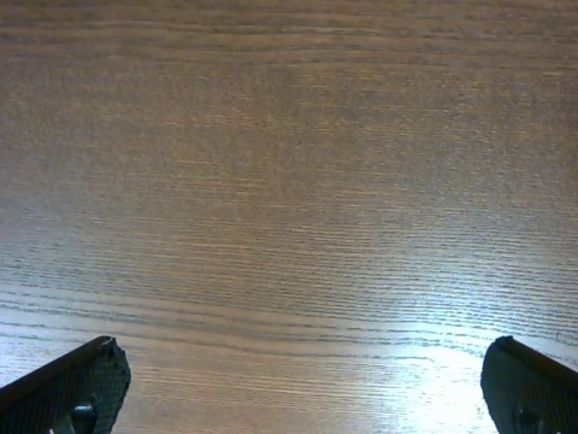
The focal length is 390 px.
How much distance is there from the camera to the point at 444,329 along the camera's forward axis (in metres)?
0.229

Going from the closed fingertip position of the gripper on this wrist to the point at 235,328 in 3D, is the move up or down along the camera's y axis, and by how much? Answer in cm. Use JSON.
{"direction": "down", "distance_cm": 3.3}

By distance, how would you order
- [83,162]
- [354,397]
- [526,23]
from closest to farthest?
[526,23] → [83,162] → [354,397]

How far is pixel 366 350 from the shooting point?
236mm

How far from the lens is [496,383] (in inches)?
3.47

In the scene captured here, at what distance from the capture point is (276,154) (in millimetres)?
211

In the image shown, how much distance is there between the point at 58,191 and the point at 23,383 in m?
0.184

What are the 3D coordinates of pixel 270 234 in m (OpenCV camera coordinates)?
(-0.010, 0.010, 0.222)

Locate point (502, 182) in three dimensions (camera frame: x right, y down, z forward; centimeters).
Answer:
(11.5, -1.9, 20.6)

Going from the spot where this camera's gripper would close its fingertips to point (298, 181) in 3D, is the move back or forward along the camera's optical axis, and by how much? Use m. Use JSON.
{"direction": "forward", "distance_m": 0.119}

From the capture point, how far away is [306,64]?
19.9 cm

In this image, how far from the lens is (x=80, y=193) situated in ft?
0.738

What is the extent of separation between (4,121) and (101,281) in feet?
0.339

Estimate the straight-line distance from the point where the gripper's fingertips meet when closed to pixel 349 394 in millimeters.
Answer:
172

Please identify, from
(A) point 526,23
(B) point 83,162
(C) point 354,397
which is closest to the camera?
(A) point 526,23

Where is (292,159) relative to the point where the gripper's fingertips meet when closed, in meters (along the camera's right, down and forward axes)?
(-0.001, -0.065, 0.116)

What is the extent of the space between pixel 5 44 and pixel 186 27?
3.83 inches

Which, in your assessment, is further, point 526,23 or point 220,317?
point 220,317

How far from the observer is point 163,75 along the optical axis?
20.6 cm

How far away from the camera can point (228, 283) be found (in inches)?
9.12

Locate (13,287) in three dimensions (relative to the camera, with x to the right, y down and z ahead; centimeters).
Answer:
(-16.8, 4.3, 24.3)

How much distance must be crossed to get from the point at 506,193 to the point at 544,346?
9.9 cm

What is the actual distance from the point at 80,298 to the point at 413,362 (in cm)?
20.7

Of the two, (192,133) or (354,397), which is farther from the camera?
(354,397)

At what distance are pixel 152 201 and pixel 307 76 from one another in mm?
110

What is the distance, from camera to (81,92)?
211 millimetres

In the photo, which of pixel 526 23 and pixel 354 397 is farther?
pixel 354 397
